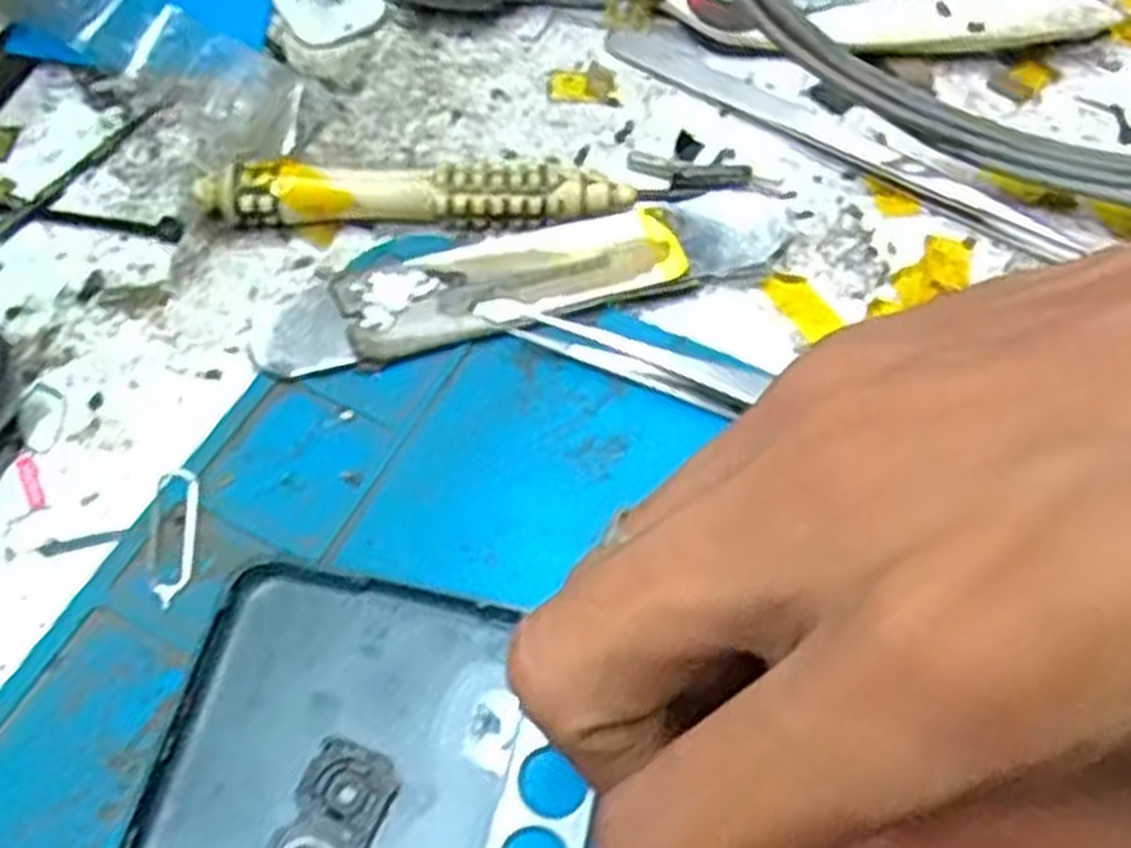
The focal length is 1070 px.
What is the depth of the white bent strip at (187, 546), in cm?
19.5
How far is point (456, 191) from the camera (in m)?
0.23
